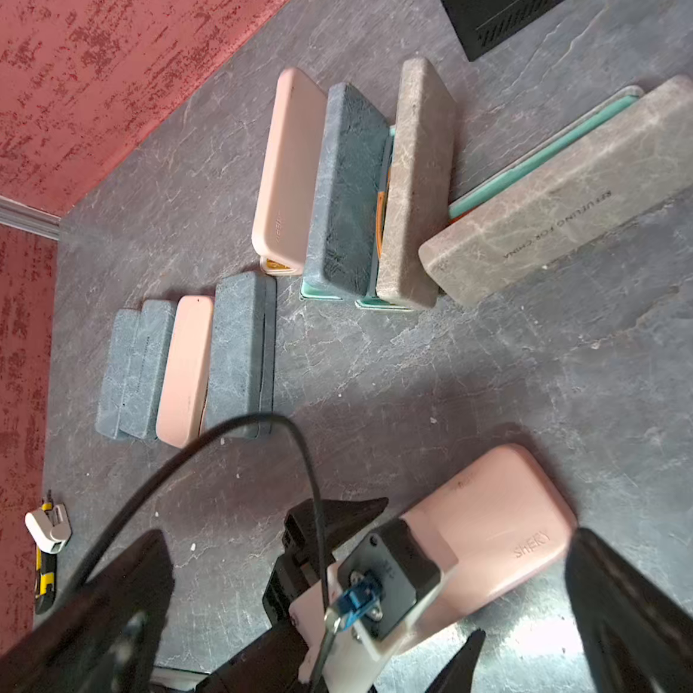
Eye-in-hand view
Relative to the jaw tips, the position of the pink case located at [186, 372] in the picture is higher.
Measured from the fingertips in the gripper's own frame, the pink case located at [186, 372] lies 21.0 centimetres left, 16.3 centimetres down and 33.1 centimetres forward.
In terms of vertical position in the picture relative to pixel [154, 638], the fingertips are further up.
